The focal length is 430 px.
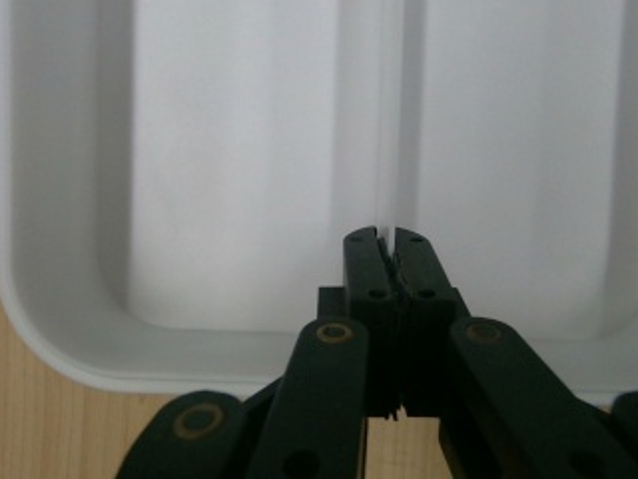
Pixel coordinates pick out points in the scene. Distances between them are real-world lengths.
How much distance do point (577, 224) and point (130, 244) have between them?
18.4cm

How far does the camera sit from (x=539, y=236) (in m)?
0.170

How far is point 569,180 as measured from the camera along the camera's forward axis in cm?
17.3

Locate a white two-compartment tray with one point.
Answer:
(54, 330)

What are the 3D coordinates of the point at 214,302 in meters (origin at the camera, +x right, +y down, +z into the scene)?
(-0.043, 0.026, 0.179)

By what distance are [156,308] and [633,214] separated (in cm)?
19.9

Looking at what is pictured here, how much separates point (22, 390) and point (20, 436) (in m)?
0.037

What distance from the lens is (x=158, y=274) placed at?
18.3 centimetres

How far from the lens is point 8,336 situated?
344mm

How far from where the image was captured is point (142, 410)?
1.076ft

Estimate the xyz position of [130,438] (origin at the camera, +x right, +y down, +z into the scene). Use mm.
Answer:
(-141, 150, 330)

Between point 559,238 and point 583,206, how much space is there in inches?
0.67

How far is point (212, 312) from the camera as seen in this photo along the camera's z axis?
0.179 meters

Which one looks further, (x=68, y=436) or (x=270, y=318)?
(x=68, y=436)

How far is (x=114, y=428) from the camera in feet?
1.092

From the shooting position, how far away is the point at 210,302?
179 mm
